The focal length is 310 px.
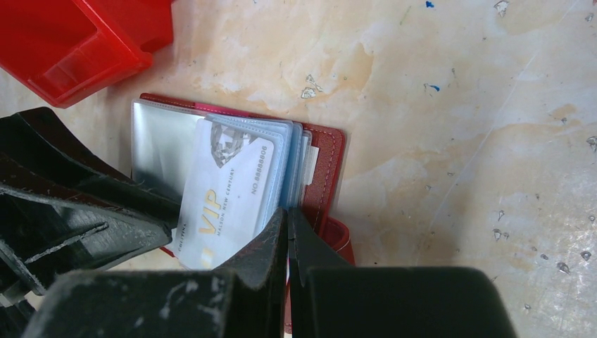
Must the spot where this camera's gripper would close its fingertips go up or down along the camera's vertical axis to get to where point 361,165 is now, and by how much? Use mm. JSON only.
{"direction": "up", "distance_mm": 23}

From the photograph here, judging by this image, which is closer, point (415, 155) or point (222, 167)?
point (415, 155)

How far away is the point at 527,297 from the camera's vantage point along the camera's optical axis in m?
0.107

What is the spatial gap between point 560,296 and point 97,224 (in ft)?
0.687

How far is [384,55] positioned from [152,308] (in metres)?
0.132

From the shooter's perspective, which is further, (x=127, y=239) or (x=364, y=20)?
(x=127, y=239)

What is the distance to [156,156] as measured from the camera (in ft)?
0.658

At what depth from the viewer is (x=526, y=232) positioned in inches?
4.23

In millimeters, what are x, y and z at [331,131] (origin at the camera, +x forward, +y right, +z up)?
(145, 15, 19)

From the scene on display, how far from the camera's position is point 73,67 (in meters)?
0.198

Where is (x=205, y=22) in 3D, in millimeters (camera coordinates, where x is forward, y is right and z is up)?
(191, -59, 94)

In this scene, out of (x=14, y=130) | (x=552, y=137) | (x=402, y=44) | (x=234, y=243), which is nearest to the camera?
(x=552, y=137)

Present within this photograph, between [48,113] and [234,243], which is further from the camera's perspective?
[48,113]

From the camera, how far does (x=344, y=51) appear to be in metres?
0.143

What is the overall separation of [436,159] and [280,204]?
2.85 inches

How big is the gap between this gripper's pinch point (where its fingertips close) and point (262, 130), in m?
0.042

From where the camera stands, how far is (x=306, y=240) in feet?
0.325

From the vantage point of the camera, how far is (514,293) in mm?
109

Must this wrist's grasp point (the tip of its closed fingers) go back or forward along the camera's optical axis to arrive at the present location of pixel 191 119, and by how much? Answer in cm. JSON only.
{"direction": "forward", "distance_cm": 3.3}

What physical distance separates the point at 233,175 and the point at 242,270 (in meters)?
0.087

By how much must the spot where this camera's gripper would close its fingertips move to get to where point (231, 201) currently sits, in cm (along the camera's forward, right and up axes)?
(1.0, -3.1, 0.5)

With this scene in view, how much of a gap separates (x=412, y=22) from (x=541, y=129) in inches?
2.53

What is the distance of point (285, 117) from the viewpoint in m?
0.160

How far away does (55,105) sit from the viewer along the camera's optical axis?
0.753 feet

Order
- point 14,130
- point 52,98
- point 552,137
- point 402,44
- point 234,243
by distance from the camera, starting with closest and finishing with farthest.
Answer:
point 552,137
point 402,44
point 234,243
point 14,130
point 52,98

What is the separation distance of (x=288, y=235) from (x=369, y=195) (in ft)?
0.153

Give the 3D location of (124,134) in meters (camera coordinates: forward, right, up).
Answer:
(0.239, -0.137, 0.029)
